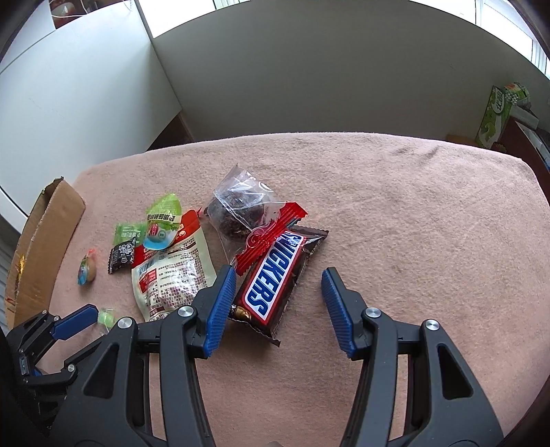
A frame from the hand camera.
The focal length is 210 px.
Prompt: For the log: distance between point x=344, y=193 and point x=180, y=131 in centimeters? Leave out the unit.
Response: 80

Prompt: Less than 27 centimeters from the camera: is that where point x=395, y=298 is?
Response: Yes.

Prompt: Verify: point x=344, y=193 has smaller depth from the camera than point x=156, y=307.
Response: No.

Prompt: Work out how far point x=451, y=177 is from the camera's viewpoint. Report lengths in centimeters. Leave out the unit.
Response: 14

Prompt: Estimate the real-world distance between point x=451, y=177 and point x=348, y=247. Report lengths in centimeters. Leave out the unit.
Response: 13

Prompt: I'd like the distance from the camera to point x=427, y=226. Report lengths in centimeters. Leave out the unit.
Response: 13

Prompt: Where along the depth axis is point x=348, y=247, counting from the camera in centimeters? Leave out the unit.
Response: 13

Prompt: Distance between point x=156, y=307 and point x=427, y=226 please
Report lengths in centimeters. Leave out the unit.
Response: 20

